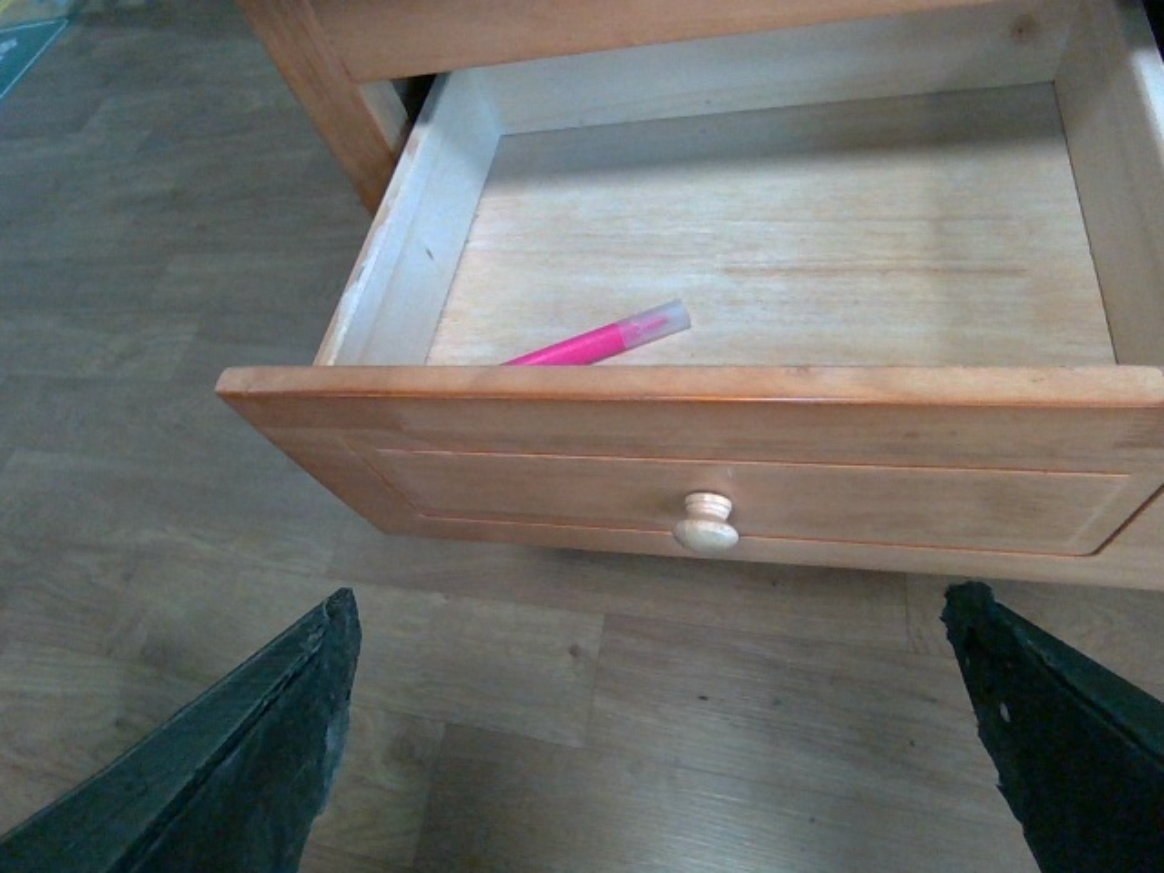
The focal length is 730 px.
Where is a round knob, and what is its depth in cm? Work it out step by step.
Pixel: (704, 531)
Endpoints: (705, 493), (705, 553)
Apparent size = 553 − 493 = 60 px
True size ≈ 2.3 cm
Distance from the camera = focal length × true size ÷ apparent size = 730 × 2.3 ÷ 60 = 28.0 cm
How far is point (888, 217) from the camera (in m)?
0.380
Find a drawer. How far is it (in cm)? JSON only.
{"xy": [899, 213], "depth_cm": 38.0}
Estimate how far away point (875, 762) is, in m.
0.520
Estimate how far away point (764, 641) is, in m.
0.581
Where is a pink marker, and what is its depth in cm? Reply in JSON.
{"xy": [592, 346], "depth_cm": 36.7}
